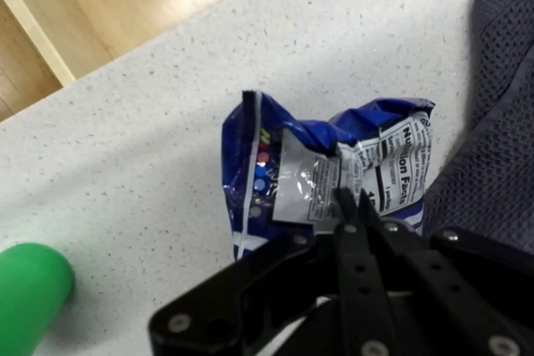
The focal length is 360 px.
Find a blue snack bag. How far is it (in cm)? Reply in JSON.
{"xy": [293, 158], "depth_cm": 16.5}
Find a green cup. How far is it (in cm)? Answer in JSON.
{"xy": [18, 286], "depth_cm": 23.5}
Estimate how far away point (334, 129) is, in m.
0.168
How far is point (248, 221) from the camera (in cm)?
17.3
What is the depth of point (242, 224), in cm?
17.4
